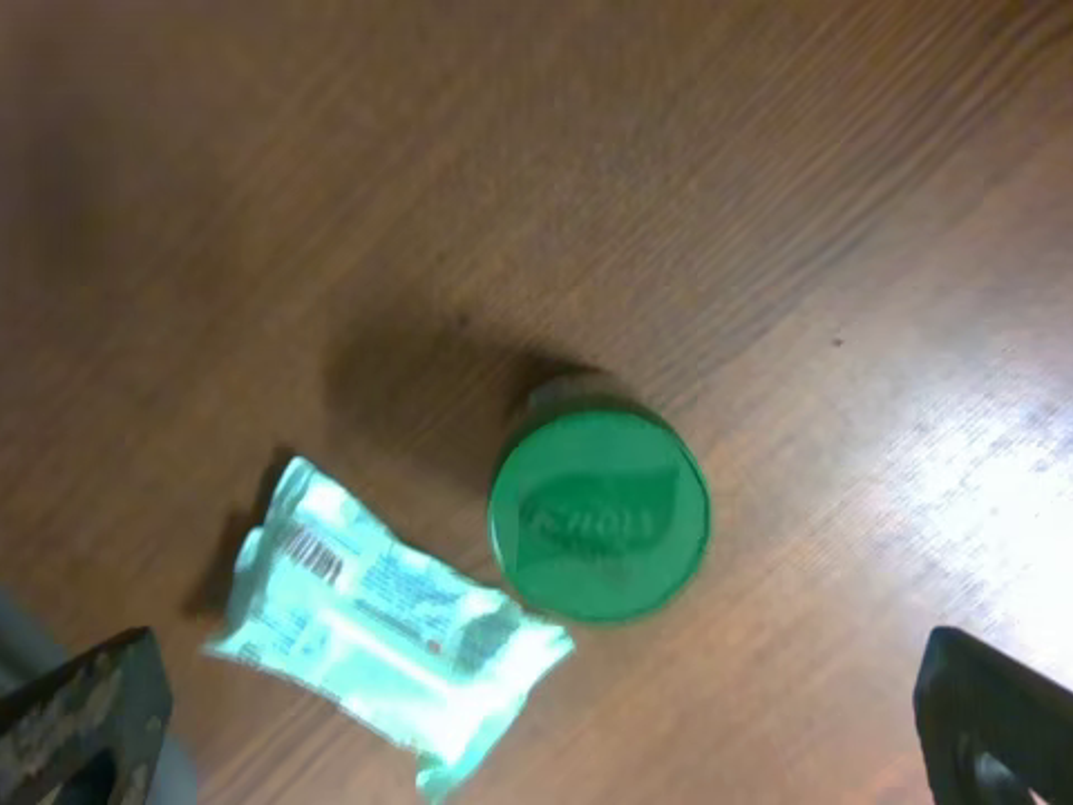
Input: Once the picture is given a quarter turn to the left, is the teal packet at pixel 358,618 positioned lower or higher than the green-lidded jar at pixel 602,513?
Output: lower
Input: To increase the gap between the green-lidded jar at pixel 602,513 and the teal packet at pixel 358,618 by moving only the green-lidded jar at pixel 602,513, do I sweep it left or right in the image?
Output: right
